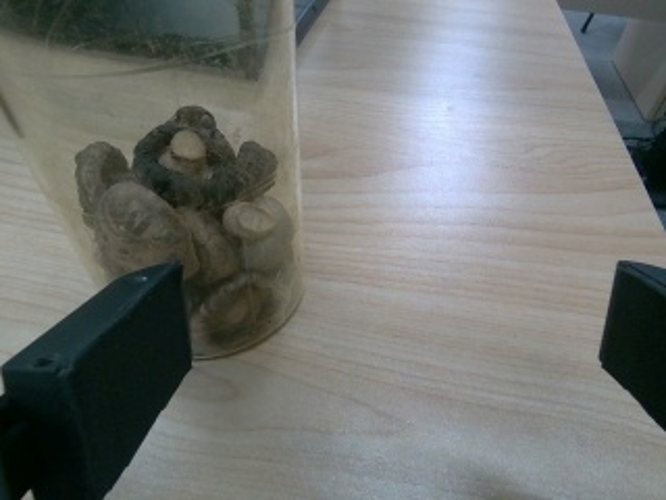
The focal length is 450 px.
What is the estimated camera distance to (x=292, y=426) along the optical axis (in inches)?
4.94

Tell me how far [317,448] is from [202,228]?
0.214 ft

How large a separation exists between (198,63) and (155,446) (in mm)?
96

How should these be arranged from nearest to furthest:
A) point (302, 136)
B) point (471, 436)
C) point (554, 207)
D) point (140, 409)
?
1. point (140, 409)
2. point (471, 436)
3. point (554, 207)
4. point (302, 136)

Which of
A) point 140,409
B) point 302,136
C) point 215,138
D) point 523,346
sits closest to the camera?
point 140,409

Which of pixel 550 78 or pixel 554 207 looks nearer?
pixel 554 207

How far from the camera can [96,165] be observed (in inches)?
3.68

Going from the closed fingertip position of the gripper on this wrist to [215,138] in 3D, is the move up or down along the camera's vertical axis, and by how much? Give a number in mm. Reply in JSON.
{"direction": "up", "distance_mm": 30}

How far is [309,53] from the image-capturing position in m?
0.302

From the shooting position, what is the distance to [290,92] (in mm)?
110

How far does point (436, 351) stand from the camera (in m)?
0.142

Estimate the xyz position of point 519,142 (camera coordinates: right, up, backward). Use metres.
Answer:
(0.097, 0.055, -0.228)

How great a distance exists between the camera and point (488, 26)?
34.5 cm

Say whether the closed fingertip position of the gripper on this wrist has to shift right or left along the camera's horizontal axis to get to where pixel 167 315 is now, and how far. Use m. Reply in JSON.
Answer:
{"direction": "left", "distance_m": 0.045}

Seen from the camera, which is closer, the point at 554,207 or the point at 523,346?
the point at 523,346

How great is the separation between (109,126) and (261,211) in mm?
39

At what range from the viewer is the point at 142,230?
10.3 cm

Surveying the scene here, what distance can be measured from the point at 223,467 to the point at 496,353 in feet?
0.285

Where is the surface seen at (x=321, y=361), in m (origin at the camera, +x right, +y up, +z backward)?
(-0.003, -0.034, -0.140)

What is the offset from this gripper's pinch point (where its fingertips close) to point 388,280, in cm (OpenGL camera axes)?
(0.5, -0.4, -5.1)

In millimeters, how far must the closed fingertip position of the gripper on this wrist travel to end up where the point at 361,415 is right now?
44

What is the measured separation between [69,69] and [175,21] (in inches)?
0.81

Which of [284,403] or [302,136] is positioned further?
[302,136]

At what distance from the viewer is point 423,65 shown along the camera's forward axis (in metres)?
0.292

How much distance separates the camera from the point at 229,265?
4.69 inches

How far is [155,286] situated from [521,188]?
0.172 metres

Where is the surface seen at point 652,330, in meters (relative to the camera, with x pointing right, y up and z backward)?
(0.057, -0.014, -0.077)
